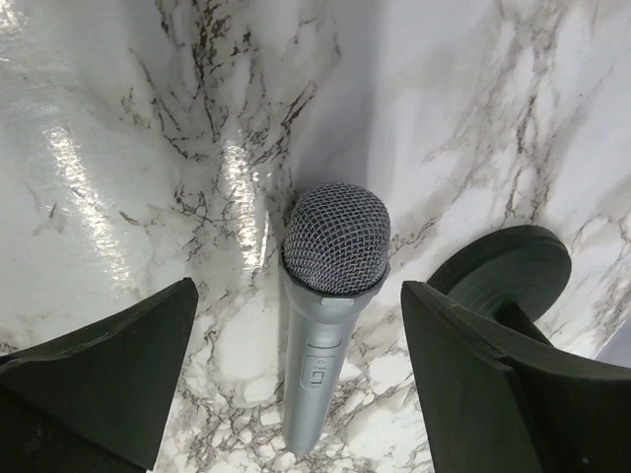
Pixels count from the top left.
How far off is the silver handheld microphone seen at 330,297 from whoever took this picture? No need to be exact. Spell it out.
Answer: fifteen centimetres
Which has more distance from the camera: point 175,444 or point 370,409?
Answer: point 370,409
Would you say point 272,89 or point 251,234 is farther from the camera?
Answer: point 251,234
Point 497,88 is how far from the camera? No need to be exact. Spell it out.
Answer: seventeen centimetres
Guess how far point 105,171 is from the lens. No need to be exact. Spell it out.
Answer: fifteen centimetres
